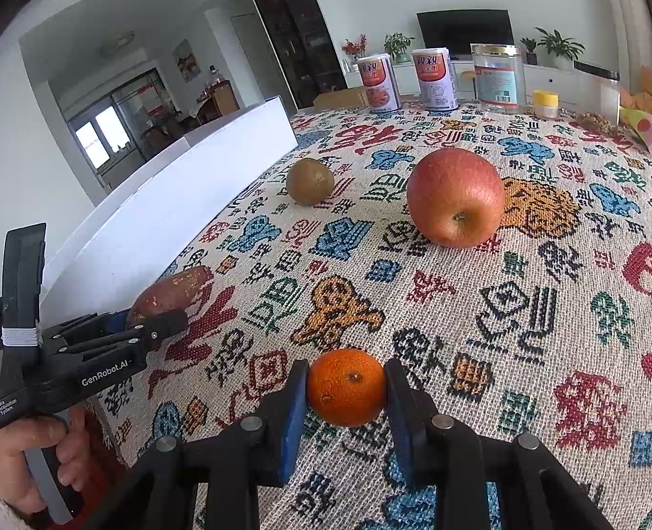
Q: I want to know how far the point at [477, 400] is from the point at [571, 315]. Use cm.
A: 7.9 cm
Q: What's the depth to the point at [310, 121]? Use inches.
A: 24.2 in
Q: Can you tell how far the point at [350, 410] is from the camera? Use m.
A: 0.095 m
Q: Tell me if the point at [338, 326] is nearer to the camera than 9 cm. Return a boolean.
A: false
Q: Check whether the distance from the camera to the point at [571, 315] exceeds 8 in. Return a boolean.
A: false
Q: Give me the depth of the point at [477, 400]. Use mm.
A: 111 mm
